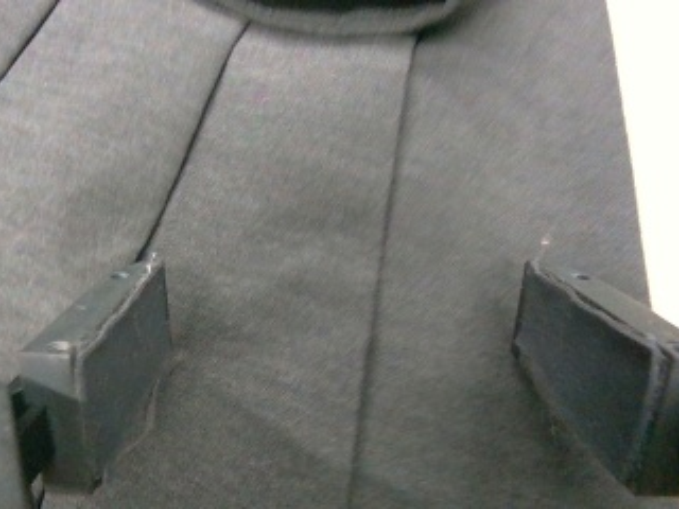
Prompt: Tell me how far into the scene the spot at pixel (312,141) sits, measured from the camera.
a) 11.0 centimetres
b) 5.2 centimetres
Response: a

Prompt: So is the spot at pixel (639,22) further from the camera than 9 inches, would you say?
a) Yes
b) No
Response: b

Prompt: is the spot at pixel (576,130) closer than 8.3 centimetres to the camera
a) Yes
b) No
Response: b

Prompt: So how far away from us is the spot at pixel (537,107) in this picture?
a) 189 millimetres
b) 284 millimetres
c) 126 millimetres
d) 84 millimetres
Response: c

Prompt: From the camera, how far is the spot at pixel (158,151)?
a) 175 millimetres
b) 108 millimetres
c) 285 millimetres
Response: b

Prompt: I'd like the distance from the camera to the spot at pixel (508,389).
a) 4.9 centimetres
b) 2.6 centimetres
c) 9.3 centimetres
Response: c

